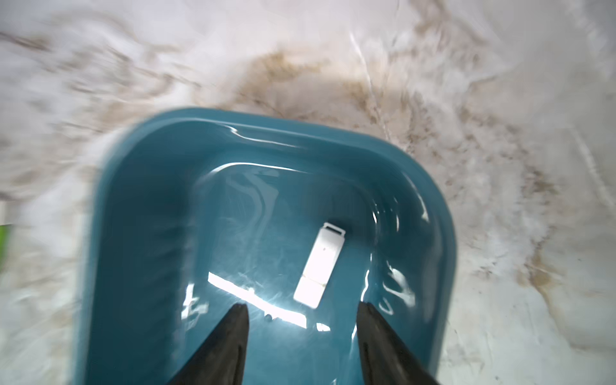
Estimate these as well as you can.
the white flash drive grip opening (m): 0.018
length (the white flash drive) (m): 0.055
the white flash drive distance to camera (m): 0.148
